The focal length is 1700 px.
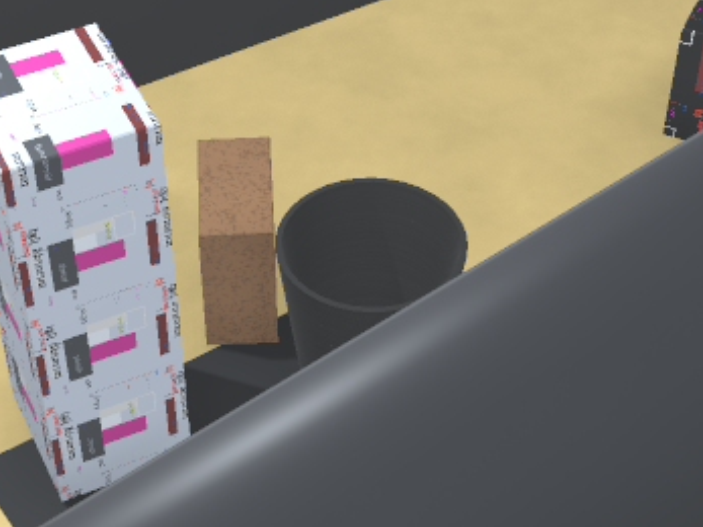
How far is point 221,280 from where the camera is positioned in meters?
0.851

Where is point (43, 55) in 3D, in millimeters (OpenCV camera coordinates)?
(-130, -88, 713)

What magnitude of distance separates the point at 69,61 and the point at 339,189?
0.161 metres

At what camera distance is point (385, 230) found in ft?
2.727

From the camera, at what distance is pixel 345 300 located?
857 mm

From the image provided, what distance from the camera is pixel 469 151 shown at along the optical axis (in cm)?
99.8

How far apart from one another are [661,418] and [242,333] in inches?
24.96

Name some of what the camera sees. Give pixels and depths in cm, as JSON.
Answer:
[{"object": "box", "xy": [238, 240], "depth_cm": 83.2}]

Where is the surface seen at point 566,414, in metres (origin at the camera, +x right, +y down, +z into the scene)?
(0.032, 0.022, 0.254)

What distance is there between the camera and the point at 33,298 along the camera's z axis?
2.342 feet

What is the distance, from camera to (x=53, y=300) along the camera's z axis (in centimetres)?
72.0

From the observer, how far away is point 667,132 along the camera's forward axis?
1.006 meters

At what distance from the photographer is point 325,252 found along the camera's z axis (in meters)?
0.832
